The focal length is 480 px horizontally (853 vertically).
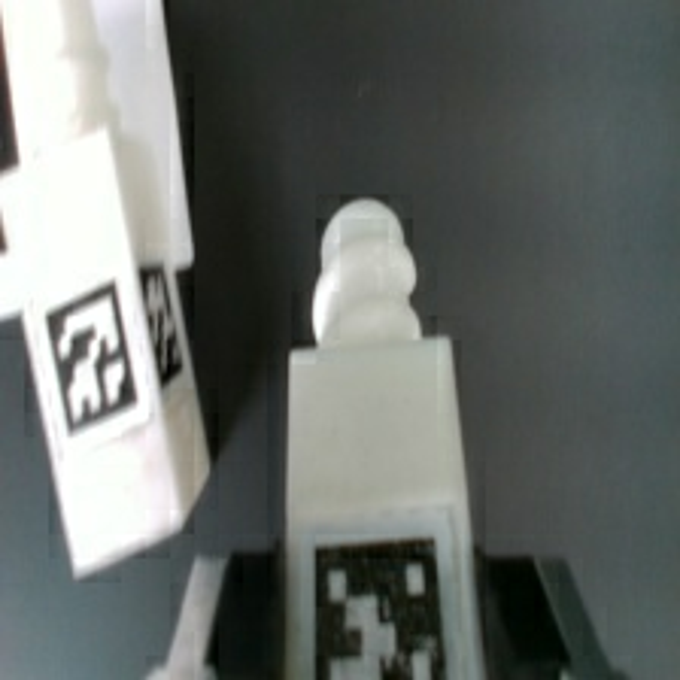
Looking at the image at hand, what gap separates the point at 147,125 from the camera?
148 millimetres

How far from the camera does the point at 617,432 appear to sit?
0.163 meters

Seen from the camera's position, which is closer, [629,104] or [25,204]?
[25,204]

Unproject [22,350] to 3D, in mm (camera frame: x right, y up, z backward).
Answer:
(-103, -3, -154)

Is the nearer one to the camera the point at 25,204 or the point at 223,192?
the point at 25,204

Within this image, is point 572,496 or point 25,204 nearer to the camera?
point 25,204

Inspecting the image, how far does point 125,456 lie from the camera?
120 mm

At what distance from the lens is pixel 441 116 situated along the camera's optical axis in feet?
0.509

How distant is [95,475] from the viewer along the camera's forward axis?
12.0cm

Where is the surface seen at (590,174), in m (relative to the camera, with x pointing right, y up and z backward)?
(0.080, 0.029, -0.157)

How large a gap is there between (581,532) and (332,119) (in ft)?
0.378

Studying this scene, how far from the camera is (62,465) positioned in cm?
12.0

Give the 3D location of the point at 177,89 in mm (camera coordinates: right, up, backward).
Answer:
(-53, 43, -151)

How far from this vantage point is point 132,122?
148 millimetres

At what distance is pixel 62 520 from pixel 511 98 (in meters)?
0.166

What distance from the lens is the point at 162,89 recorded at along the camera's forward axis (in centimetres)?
14.8

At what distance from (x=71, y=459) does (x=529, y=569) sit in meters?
0.107

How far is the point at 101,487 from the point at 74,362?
1.9 cm

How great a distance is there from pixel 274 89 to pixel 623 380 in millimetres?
128

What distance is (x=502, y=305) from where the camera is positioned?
0.159m

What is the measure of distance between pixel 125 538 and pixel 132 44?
0.083 m
